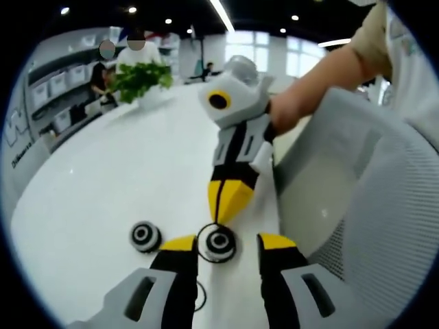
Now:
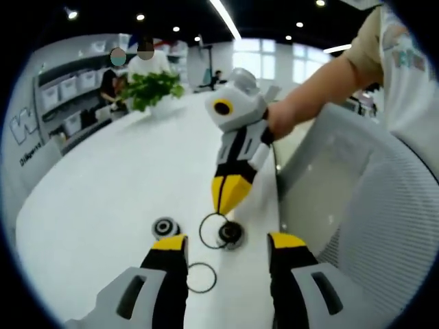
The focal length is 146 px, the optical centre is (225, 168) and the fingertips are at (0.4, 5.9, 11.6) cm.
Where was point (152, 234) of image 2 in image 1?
[129, 242]
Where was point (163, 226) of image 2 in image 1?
[142, 233]
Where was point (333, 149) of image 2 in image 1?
[339, 140]
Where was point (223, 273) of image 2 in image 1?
[215, 288]
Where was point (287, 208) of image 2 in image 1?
[283, 208]
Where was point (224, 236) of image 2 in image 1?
[214, 247]
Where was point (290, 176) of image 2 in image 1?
[288, 172]
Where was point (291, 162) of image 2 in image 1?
[288, 155]
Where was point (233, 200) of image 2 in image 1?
[233, 209]
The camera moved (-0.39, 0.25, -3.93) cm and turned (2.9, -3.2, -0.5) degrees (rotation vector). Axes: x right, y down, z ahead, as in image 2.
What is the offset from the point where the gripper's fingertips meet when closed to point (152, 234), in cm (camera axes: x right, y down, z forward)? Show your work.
In image 1: (129, 242)
Lens distortion: too large to triangulate
Depth by eye ≈ 18.0 cm
Right of the camera ≈ -10.7 cm
Down from the camera ≈ 9.6 cm
Offset = (right, down, depth) - fingertips = (-10.7, 9.6, 18.0) - (0.4, 5.9, 11.6) = (-11.1, 3.7, 6.4) cm
Would closing now pinch that exact spot? no
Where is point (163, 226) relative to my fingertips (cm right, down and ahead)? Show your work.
In image 1: (142, 233)
Lens distortion: too large to triangulate
Depth by eye ≈ 19.0 cm
Right of the camera ≈ -9.0 cm
Down from the camera ≈ 8.5 cm
Offset = (right, down, depth) - fingertips = (-9.0, 8.5, 19.0) - (0.4, 5.9, 11.6) = (-9.4, 2.6, 7.4) cm
Would closing now pinch that exact spot? no
